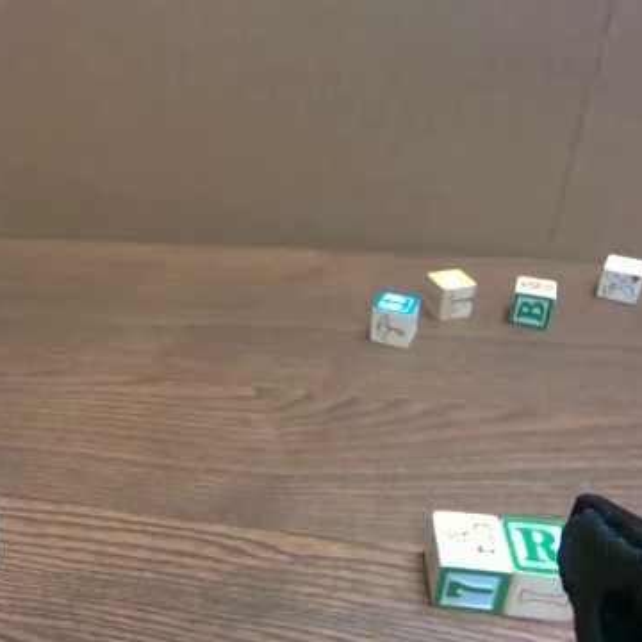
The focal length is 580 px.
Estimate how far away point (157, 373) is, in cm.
42.5
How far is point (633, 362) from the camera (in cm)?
41.6
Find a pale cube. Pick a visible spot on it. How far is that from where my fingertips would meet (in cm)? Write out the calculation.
Where the fingertips would meet: pixel (247, 528), depth ~ 9.5 cm
Pale cube: pixel (626, 270), depth ~ 47.9 cm
Ahead = object depth - fingertip depth = 47.9 - 9.5 = 38.4 cm
Right of the fingertips ~ 31.2 cm
Down from the fingertips ~ -7.8 cm
Distance = sqrt(ahead**2 + right**2 + down**2) = sqrt(38.4**2 + 31.2**2 + (-7.8)**2) = 50.1 cm
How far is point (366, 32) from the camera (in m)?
0.514
